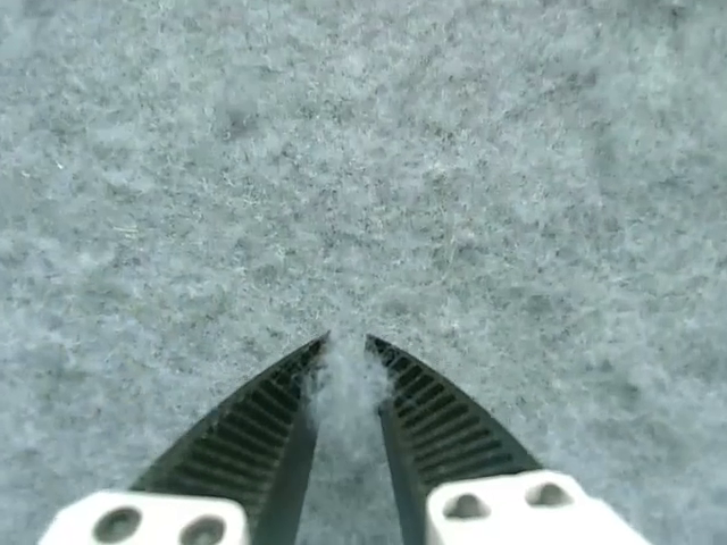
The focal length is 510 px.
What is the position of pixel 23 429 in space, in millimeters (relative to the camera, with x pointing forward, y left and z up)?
(138, 92, -43)

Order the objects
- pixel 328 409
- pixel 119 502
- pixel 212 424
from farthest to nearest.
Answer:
pixel 328 409 > pixel 212 424 > pixel 119 502

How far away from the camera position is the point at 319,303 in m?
0.14

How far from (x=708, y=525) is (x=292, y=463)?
11.3cm

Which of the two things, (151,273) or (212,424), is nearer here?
(212,424)

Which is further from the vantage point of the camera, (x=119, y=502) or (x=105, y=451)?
(x=105, y=451)

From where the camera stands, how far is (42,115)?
0.15m

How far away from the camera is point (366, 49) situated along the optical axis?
0.483ft

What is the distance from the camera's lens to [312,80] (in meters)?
0.15

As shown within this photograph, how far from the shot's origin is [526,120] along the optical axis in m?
0.14

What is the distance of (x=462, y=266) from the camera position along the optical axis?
5.55 inches

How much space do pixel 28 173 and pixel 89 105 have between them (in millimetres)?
26

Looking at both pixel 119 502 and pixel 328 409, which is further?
pixel 328 409

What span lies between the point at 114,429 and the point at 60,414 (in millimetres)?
15

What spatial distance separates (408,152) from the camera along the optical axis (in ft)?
0.47

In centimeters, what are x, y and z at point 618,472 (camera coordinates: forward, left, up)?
(13.5, -6.7, -5.3)

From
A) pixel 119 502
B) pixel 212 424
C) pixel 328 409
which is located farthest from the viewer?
pixel 328 409

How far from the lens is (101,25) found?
0.15 m

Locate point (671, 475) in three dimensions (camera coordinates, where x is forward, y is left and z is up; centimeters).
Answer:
(13.5, -8.1, -5.4)

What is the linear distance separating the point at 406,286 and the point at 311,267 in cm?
2.7

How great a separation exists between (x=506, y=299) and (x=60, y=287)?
122mm

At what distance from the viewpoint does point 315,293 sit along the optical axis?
0.14m

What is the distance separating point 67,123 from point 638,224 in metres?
0.16
